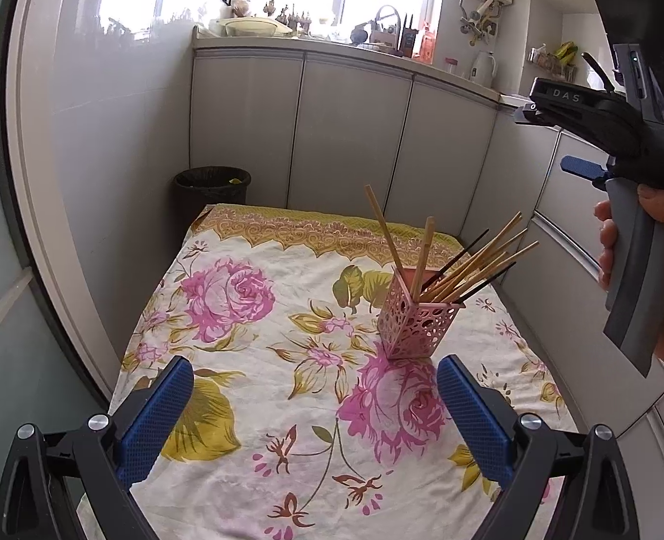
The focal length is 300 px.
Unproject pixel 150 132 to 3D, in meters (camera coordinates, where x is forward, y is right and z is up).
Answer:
(0.656, -0.491, 0.383)

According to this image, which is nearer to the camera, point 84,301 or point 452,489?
point 452,489

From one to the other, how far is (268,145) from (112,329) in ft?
2.67

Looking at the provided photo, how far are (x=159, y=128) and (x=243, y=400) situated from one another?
0.81 metres

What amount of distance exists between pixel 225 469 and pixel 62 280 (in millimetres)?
285

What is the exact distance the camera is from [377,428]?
29.2 cm

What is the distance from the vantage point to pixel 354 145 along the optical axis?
42.03 inches

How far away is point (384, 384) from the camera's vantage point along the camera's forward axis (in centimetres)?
34.5

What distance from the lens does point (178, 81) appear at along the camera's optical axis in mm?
743

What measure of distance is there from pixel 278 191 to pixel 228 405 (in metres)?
0.98

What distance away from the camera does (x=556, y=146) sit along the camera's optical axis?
0.72 metres

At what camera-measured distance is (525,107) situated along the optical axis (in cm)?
18.4

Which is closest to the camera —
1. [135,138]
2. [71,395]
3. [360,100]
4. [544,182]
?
[71,395]

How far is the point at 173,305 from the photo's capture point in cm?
38.1

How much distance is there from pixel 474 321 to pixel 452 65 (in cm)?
153.6

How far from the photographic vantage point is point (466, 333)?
0.44m

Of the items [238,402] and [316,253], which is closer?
[238,402]

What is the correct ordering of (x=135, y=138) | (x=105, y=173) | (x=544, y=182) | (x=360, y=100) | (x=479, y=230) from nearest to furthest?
1. (x=105, y=173)
2. (x=135, y=138)
3. (x=544, y=182)
4. (x=360, y=100)
5. (x=479, y=230)

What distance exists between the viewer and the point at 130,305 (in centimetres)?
65.5

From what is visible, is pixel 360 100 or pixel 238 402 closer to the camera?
pixel 238 402

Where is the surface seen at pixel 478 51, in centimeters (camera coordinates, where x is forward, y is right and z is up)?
(125.3, 87.0, 127.0)

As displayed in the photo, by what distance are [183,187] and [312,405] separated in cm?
76.2

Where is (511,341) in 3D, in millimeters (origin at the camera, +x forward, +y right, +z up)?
(443, 311, -120)
